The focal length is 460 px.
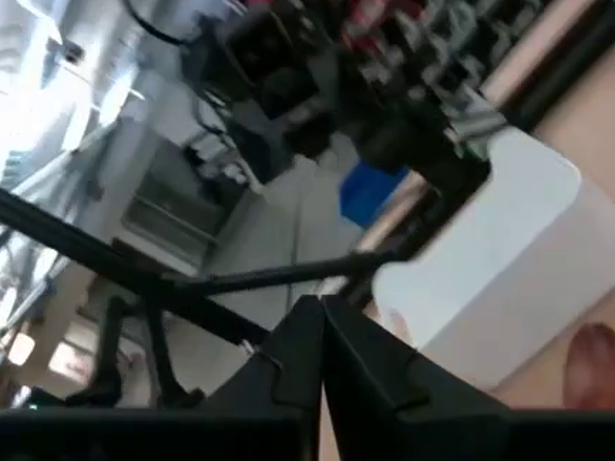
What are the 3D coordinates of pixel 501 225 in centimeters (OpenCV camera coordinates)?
(16.7, -0.4, 41.2)

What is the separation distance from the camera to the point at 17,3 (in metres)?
3.152

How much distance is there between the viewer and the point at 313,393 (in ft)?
0.203

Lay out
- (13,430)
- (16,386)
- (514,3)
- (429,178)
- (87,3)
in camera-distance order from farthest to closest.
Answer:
(16,386) > (87,3) > (514,3) > (429,178) > (13,430)

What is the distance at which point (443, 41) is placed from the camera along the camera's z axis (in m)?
1.909

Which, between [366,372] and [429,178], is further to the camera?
[429,178]

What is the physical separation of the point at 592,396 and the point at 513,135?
209 millimetres

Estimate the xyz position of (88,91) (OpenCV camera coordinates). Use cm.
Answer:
(-209.9, -133.3, 425.5)

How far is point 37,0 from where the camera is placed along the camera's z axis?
10.096 feet

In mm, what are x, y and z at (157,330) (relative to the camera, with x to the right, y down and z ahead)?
(-213, 142, 633)

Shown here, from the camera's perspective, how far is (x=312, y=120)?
0.339m

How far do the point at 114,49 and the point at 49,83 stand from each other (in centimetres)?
83.0

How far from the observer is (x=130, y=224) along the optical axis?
4.612 meters

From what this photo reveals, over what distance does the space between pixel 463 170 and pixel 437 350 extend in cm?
26.6

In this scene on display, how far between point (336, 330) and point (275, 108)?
0.902 ft

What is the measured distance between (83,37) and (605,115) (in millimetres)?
4355

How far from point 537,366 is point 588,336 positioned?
2.10 inches

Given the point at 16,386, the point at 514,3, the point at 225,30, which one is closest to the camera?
the point at 225,30

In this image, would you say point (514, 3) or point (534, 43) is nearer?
point (534, 43)

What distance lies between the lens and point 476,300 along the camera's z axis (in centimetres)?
32.9

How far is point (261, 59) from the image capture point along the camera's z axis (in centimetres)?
34.0

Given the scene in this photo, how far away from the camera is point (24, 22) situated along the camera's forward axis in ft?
10.843

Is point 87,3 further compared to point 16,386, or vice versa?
point 16,386
